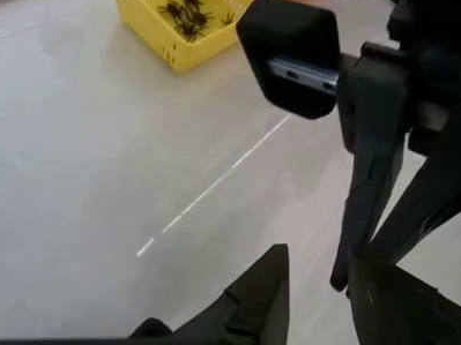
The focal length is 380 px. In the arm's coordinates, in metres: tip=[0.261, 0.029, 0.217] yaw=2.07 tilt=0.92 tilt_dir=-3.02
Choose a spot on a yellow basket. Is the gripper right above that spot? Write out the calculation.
Yellow basket: at (181, 59)
Spot straight below the gripper: (175, 343)
Error right in the picture ≈ -0.034 m
Error up in the picture ≈ 0.255 m
Picture right, in the arm's axes = (cos(yaw), sin(yaw)) = (cos(2.07), sin(2.07)) = (-0.479, 0.878)
Picture up, in the arm's axes = (-sin(yaw), cos(yaw)) = (-0.878, -0.479)
Move = error right × picture right + error up × picture up = -0.034 × (-0.479, 0.878) + 0.255 × (-0.878, -0.479) = (-0.208, -0.152) m
Target = tip + move = (0.261, 0.029) + (-0.208, -0.152) = (0.053, -0.123) m
Distance to move = √((-0.208)² + (-0.152)²) = 0.258 m
Lined up (within 0.02 m)? 0.258 ≥ 0.02, so no
